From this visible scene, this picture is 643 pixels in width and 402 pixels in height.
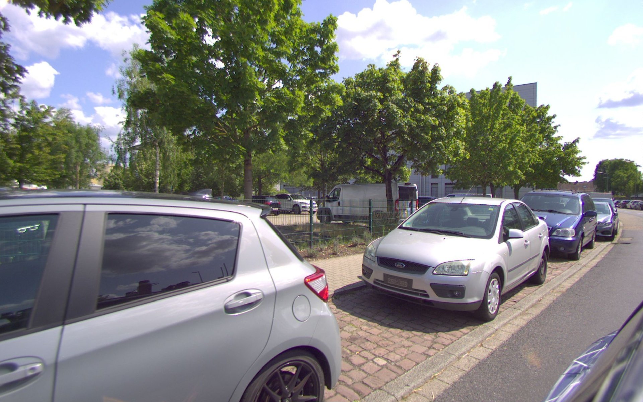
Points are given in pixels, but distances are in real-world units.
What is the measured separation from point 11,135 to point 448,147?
22.3 m

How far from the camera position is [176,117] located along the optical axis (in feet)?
21.4

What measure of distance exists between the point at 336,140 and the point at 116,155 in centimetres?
1608

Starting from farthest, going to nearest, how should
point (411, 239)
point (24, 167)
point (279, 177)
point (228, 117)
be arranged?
point (279, 177)
point (24, 167)
point (228, 117)
point (411, 239)

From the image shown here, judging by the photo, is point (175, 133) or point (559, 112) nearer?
point (175, 133)

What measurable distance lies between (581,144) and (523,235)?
3199 centimetres

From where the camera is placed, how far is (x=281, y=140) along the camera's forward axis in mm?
8291

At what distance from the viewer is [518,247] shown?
4675mm

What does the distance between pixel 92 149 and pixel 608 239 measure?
1549 inches

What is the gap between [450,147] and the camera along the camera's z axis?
1229 cm

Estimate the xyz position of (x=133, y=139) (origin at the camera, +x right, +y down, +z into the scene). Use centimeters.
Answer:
(-1211, -366, 2189)

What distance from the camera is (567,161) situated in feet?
96.6

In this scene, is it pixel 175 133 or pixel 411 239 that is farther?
pixel 175 133

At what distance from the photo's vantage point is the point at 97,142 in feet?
113

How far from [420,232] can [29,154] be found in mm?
22531

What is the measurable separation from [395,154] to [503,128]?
313 inches

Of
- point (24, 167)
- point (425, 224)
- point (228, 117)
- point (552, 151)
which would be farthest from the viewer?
point (552, 151)

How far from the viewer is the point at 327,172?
1394 cm

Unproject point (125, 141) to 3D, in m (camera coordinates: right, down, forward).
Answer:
(-12.60, -3.54, 21.84)

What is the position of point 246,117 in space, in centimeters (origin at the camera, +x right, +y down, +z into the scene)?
(-142, -152, 664)

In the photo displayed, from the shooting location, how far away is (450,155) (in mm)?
12366

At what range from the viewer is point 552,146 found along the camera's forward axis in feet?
92.4

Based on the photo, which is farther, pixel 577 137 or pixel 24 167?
pixel 577 137
